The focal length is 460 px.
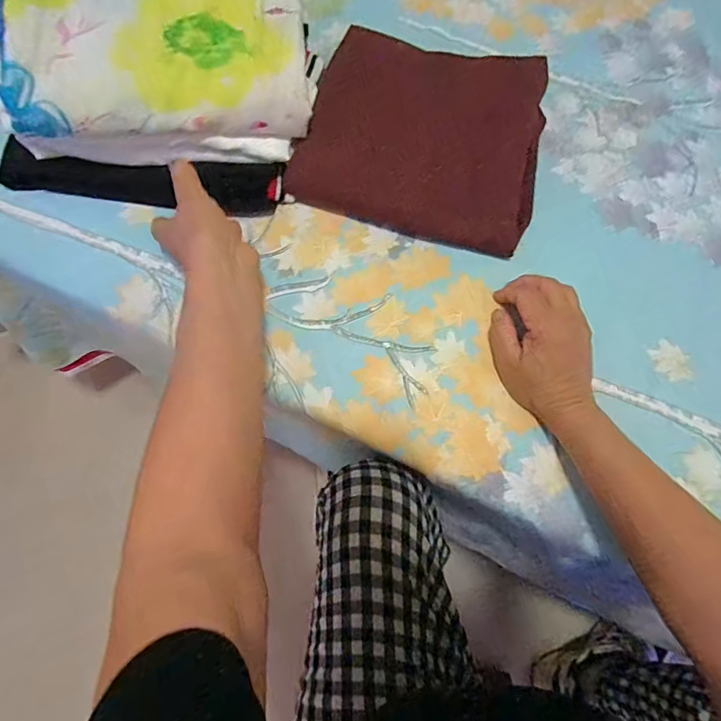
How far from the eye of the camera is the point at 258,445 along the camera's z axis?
33.2 cm

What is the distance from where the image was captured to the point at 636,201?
0.49 metres

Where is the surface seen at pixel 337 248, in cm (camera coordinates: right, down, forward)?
(-2.3, -11.1, 44.5)

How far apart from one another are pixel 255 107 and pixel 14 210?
10.18 inches

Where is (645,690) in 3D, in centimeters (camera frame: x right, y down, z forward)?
(36.6, 42.2, 62.8)

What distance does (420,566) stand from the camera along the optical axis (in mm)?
416

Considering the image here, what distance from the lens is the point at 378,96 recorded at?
0.46m

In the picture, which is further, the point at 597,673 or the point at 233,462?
the point at 597,673

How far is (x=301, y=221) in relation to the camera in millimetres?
452

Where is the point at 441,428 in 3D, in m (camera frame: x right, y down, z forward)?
(0.071, 0.058, 0.409)

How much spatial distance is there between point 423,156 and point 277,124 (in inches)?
5.86

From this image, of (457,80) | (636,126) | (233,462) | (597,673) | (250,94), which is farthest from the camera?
(597,673)

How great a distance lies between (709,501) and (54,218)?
25.33 inches

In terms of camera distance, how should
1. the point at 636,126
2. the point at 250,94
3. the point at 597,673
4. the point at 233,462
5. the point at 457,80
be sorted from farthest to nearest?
1. the point at 597,673
2. the point at 636,126
3. the point at 457,80
4. the point at 250,94
5. the point at 233,462

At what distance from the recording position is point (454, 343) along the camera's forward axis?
42.6 cm

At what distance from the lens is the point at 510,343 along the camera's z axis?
1.352 feet

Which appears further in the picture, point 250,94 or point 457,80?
point 457,80

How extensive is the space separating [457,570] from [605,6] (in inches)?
34.67

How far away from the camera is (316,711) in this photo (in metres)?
0.40

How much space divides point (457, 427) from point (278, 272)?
0.22 metres

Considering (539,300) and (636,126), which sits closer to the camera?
(539,300)

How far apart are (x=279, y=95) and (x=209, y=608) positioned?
0.39m

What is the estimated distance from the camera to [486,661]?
0.79 meters
